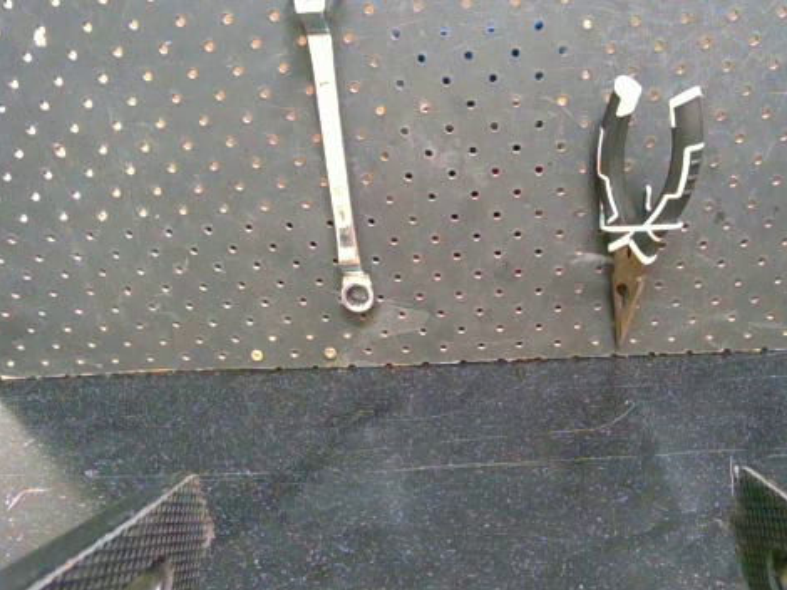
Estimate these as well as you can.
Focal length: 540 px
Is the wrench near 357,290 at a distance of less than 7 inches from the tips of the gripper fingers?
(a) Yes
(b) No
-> b
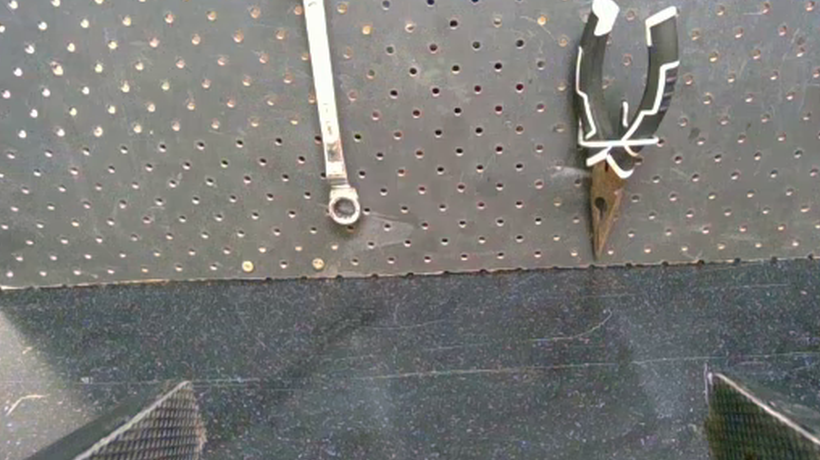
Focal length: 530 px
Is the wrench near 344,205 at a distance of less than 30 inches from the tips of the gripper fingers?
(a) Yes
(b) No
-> a
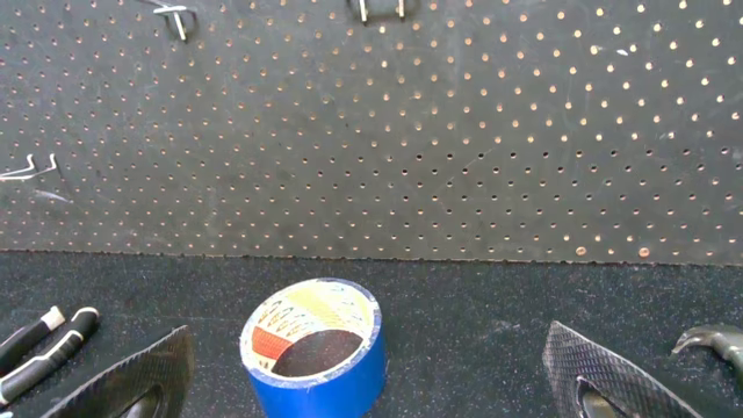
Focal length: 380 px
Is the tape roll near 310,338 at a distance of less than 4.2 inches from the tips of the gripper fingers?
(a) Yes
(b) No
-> b
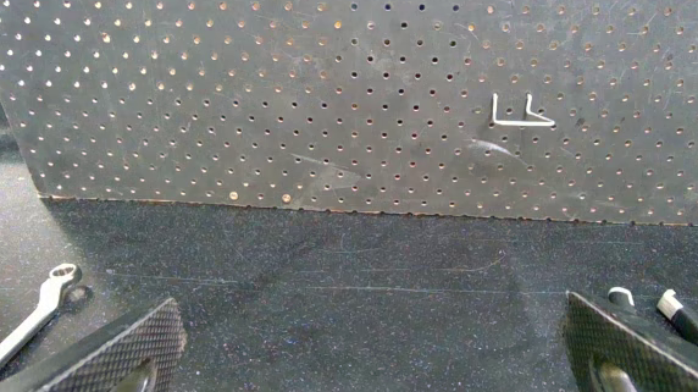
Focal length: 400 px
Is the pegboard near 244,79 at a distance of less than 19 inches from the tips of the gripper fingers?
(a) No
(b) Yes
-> b
